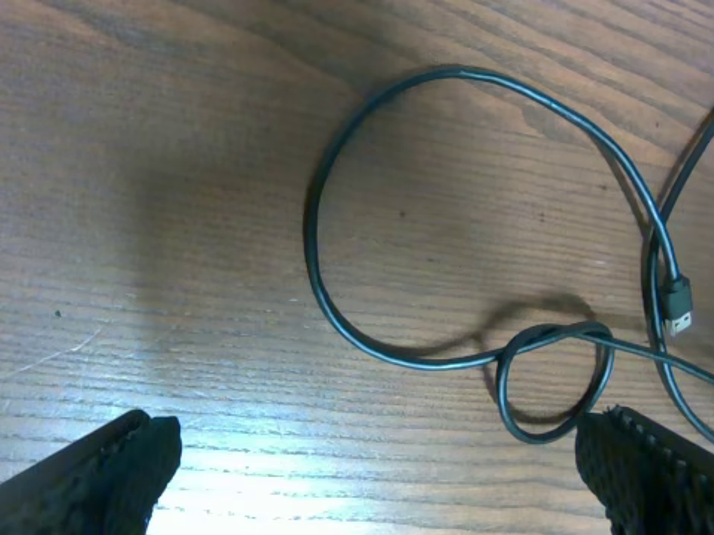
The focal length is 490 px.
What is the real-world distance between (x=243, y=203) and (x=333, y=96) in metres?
0.06

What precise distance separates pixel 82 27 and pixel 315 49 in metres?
0.08

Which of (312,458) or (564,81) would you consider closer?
(312,458)

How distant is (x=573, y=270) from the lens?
220mm

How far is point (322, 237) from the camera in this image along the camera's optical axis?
0.19 m

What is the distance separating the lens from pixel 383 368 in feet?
0.64

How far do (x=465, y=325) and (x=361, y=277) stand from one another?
0.166 ft

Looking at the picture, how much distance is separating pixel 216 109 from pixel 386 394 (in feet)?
0.42

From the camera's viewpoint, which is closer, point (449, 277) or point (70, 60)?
point (70, 60)

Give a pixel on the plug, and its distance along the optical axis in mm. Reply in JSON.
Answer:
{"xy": [675, 310], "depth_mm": 222}

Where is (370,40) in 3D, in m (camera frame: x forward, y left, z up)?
(0.195, -0.006, 0.091)

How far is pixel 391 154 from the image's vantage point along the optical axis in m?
0.20

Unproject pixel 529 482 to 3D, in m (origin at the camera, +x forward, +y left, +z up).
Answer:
(0.213, -0.078, -0.097)

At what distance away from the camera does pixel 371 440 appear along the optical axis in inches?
7.63

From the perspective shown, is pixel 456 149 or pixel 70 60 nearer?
pixel 70 60

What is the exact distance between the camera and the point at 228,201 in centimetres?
18.0

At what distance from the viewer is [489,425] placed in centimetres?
20.8

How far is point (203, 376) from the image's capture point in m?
0.18
